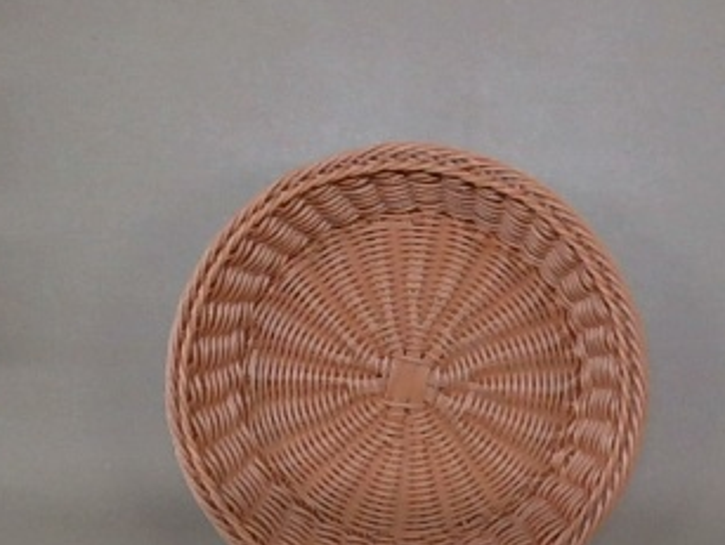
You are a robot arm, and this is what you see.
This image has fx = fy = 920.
| the surface at [83, 449] observed depth | 24.8in |
| the surface at [447, 36] camera depth | 24.2in |
| foreground pick, the surface at [180, 8] vs the surface at [626, 322] | the surface at [626, 322] |
